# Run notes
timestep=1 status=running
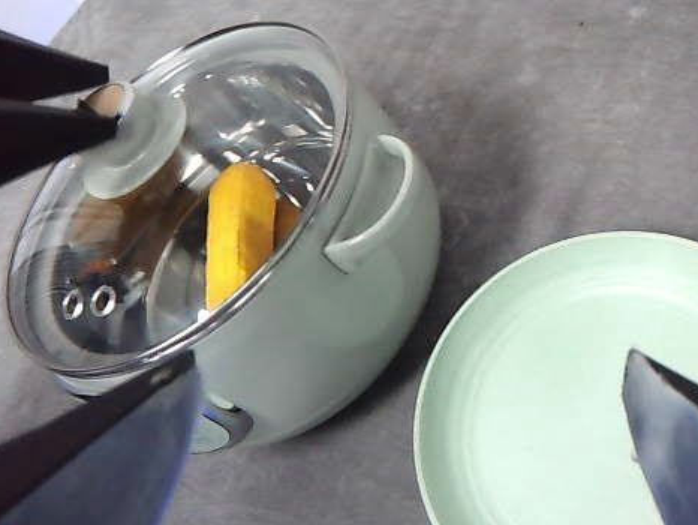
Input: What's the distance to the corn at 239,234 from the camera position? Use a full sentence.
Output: Measured from the camera, the corn at 239,234 is 16.6 in away.
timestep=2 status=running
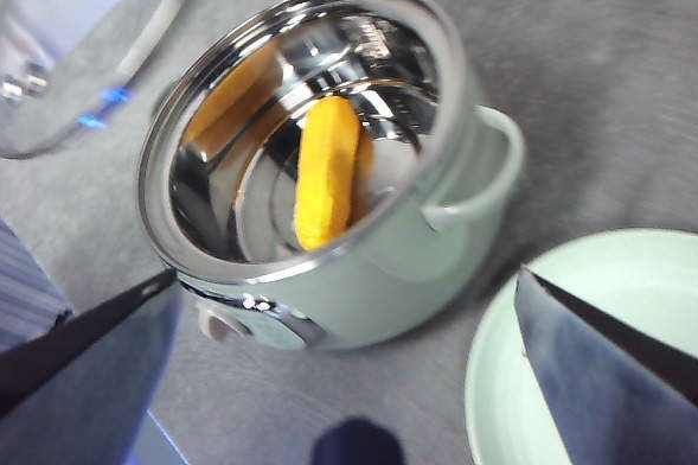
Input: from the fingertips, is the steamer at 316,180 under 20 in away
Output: Yes
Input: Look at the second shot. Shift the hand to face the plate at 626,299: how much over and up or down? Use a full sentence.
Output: Lining the jaws up with the plate at 626,299 requires a translation of 6.6 in right and 4.5 in down.
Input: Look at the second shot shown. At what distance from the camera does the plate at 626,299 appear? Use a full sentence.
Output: Looking through the camera, the plate at 626,299 is about 12.8 in away.
